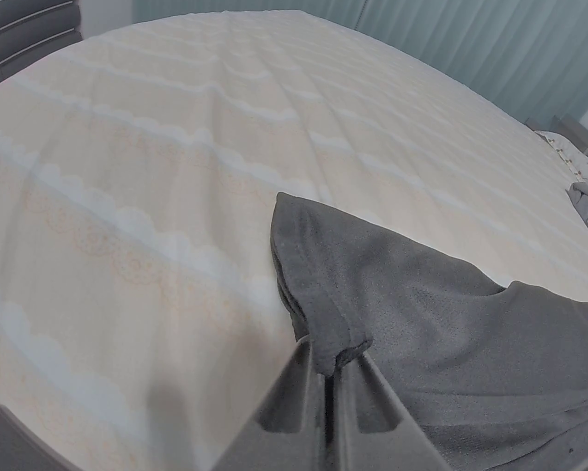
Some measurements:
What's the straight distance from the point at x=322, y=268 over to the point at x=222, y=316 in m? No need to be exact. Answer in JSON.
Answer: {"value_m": 0.05}
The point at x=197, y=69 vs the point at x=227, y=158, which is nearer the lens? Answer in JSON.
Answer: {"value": "point at x=227, y=158"}
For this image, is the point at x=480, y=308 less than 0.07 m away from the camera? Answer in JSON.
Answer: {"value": false}
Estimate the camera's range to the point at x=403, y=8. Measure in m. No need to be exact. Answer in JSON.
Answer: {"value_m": 0.86}
